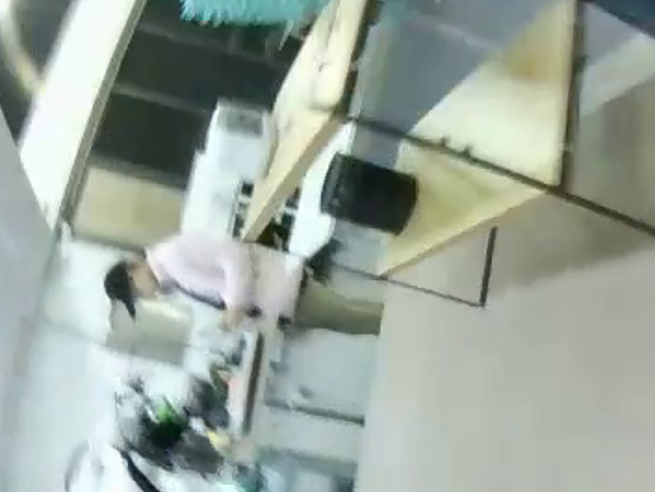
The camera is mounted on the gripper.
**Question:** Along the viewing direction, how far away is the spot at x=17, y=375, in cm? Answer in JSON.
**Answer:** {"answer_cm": 533.8}

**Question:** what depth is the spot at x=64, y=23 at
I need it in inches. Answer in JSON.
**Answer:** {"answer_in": 219.8}

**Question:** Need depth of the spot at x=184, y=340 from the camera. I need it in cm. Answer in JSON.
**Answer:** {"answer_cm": 591.5}

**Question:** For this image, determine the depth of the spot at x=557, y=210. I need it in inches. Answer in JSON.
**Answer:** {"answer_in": 30.6}

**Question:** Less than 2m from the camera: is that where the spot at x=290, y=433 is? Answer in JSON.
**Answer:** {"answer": false}

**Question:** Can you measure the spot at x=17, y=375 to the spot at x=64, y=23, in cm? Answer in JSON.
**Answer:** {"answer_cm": 314.4}

